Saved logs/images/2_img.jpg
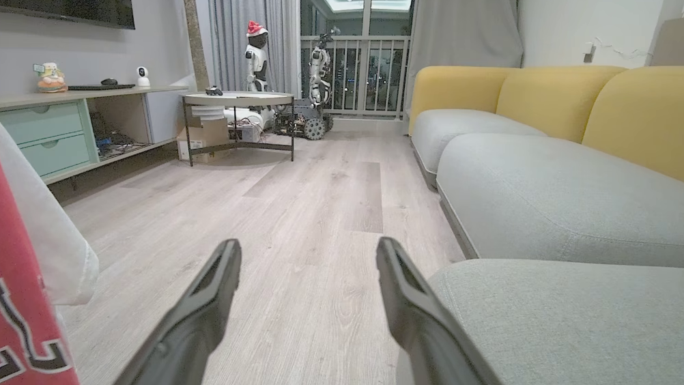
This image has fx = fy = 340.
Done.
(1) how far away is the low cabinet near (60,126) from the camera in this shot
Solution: About 144 centimetres.
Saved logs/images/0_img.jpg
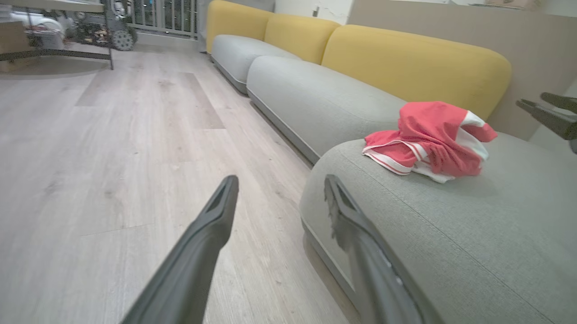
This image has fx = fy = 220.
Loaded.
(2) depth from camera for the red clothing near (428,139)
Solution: Approximately 41 centimetres.
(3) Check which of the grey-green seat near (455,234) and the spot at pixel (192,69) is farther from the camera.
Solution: The more distant is the spot at pixel (192,69).
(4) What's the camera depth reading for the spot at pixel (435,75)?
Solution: It's roughly 108 centimetres from the lens.
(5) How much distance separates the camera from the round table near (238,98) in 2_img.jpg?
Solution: Roughly 222 centimetres from the viewpoint.
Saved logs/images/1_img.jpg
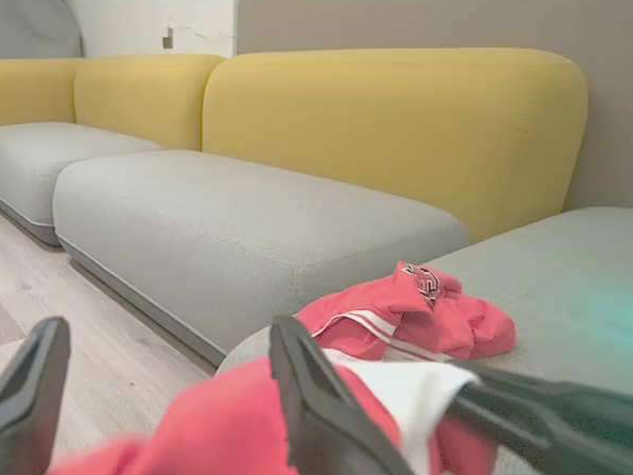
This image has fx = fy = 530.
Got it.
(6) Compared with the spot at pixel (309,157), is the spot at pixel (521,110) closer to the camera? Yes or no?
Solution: Yes.
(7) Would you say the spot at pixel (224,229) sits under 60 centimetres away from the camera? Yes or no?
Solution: No.
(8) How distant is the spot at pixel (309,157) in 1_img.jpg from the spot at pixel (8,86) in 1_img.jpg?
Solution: About 188 centimetres apart.
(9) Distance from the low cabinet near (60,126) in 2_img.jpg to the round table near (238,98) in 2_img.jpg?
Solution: roughly 104 centimetres
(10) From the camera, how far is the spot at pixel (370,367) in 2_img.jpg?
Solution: Close to 78 centimetres.
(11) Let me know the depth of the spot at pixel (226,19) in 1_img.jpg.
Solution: It's 231 centimetres away.
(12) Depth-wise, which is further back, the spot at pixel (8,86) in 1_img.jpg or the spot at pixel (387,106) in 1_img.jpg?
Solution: The spot at pixel (8,86) in 1_img.jpg is farther.
